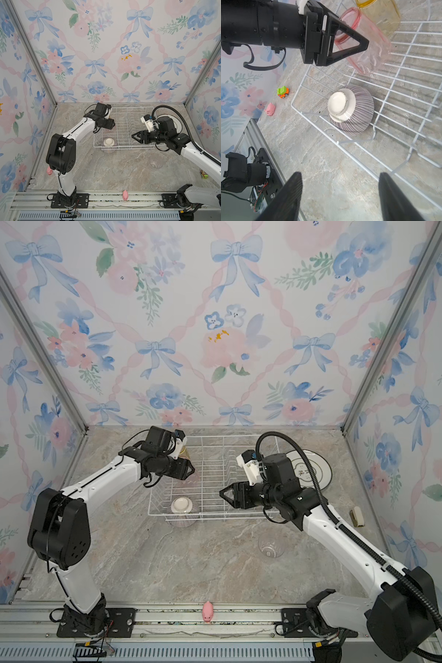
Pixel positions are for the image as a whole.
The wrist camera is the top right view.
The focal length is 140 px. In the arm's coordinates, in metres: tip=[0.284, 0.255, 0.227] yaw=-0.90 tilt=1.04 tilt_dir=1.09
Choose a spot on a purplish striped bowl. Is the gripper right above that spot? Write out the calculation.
Purplish striped bowl: at (352, 108)
Where the gripper would land: (405, 173)
Gap right in the image ≈ -0.064 m
Gap up in the image ≈ 0.109 m
Image right, in the arm's axes = (cos(yaw), sin(yaw)) = (cos(-0.90), sin(-0.90)) = (0.622, -0.783)
Image up, in the arm's axes = (-sin(yaw), cos(yaw)) = (0.783, 0.622)
Move = gap right × image right + gap up × image up = -0.064 × (0.622, -0.783) + 0.109 × (0.783, 0.622) = (0.046, 0.118) m
Target = tip + move = (0.284, 0.255) + (0.046, 0.118) = (0.330, 0.373) m
Distance to move = √(0.046² + 0.118²) = 0.127 m
Lined up (within 0.02 m)? 0.127 ≥ 0.02, so no
